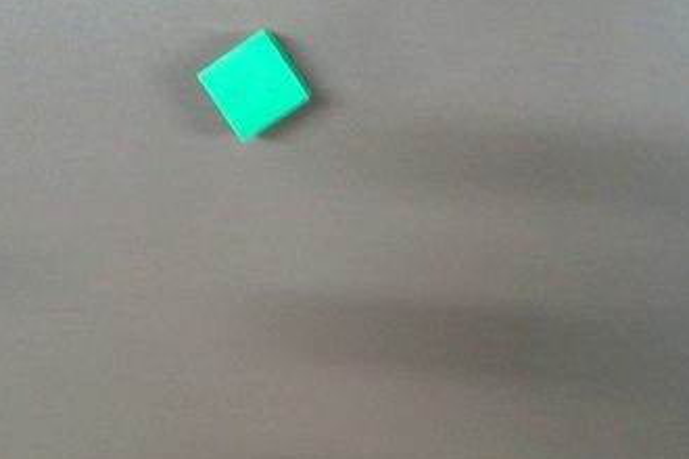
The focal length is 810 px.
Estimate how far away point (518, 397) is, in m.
0.40
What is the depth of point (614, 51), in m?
0.36
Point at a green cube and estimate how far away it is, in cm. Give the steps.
Location: (255, 84)
Endpoints: (232, 51), (277, 119)
Size in the image = sqrt((277 - 232)^2 + (119 - 51)^2) = 82 px
Physical size: about 3.4 cm
Depth = focal length * physical size / size in the image = 810 * 3.4 / 82 = 33.6 cm
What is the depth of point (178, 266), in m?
0.39
